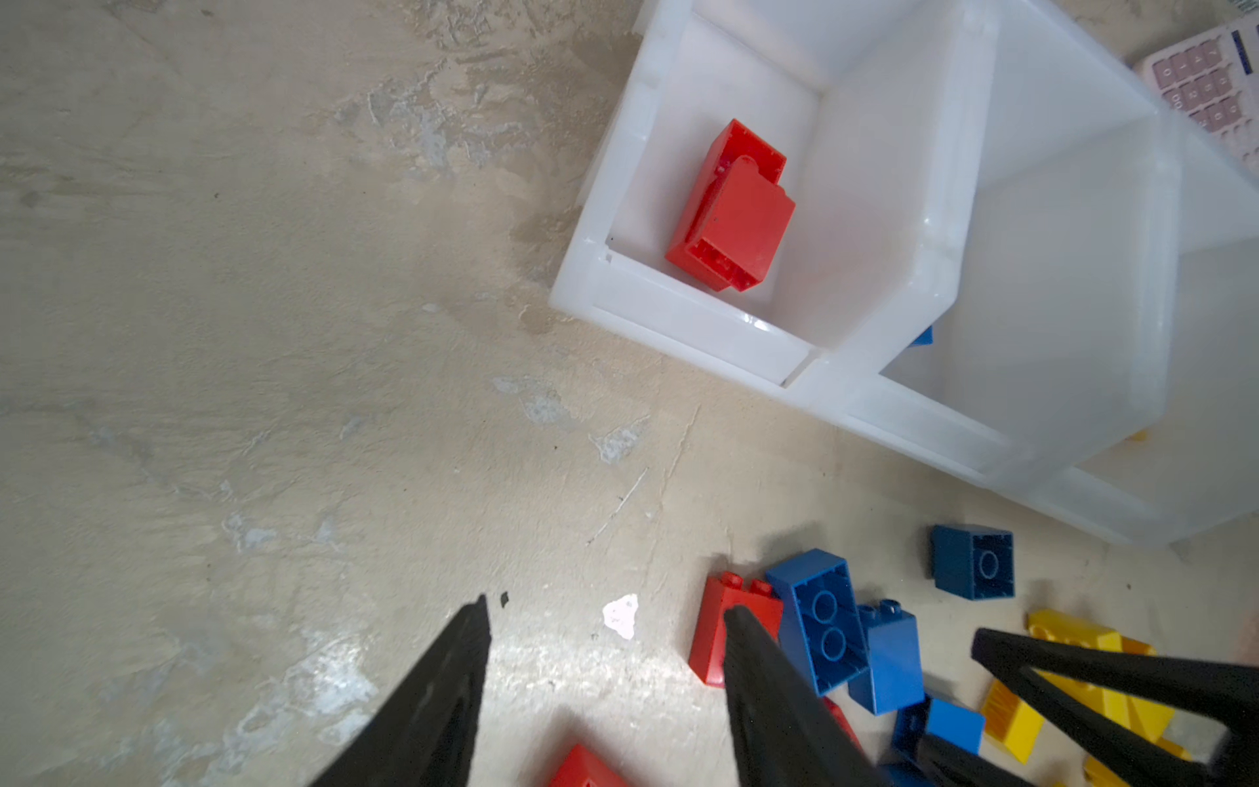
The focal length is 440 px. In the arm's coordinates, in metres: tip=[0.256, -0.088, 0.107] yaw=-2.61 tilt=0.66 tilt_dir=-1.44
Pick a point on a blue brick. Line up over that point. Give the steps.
Blue brick: pixel (819, 635)
Spot straight below the gripper: (535, 542)
Gap right in the image ≈ 0.126 m
Gap up in the image ≈ -0.042 m
Image right, in the arm's axes = (cos(yaw), sin(yaw)) = (cos(-2.61), sin(-2.61)) = (-0.862, -0.507)
Image up, in the arm's axes = (-sin(yaw), cos(yaw)) = (0.507, -0.862)
Move = gap right × image right + gap up × image up = 0.126 × (-0.862, -0.507) + (-0.042) × (0.507, -0.862) = (-0.130, -0.028) m
Goal = tip + move = (0.256, -0.088) + (-0.130, -0.028) = (0.126, -0.116) m
Length of the move = √((-0.130)² + (-0.028)²) = 0.133 m
Lined up before moving (within 0.02 m)? 0.133 ≥ 0.02, so no
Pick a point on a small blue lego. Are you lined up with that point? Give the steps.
Small blue lego: pixel (972, 553)
Spot straight below the gripper: (535, 542)
Gap right in the image ≈ 0.225 m
Gap up in the image ≈ -0.015 m
Image right, in the arm's axes = (cos(yaw), sin(yaw)) = (cos(-2.61), sin(-2.61)) = (-0.862, -0.507)
Image up, in the arm's axes = (-sin(yaw), cos(yaw)) = (0.507, -0.862)
Move = gap right × image right + gap up × image up = 0.225 × (-0.862, -0.507) + (-0.015) × (0.507, -0.862) = (-0.202, -0.101) m
Goal = tip + move = (0.256, -0.088) + (-0.202, -0.101) = (0.054, -0.189) m
Length of the move = √((-0.202)² + (-0.101)²) = 0.226 m
Lined up (within 0.02 m)? 0.226 ≥ 0.02, so no
